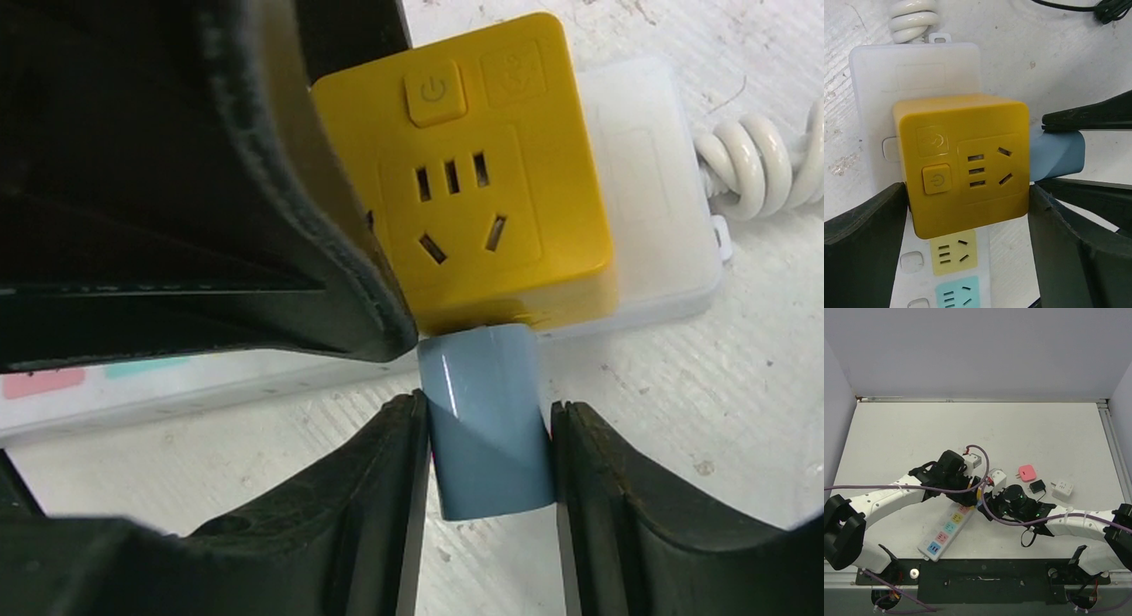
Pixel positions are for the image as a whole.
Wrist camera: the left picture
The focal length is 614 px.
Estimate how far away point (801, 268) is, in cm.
19.7
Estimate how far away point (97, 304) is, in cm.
9.3
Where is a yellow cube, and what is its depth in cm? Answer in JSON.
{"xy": [474, 182], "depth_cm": 12.7}
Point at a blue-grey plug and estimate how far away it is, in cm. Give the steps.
Pixel: (482, 423)
Opposite edges: (475, 330), (498, 515)
Span in pixels = √((498 - 475)² + (515 - 330)²) = 186 px
True span ≈ 4.1 cm
Distance from the camera = focal length · true span / span in pixels = 614 · 4.1 / 186 = 13.5 cm
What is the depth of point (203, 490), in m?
0.23
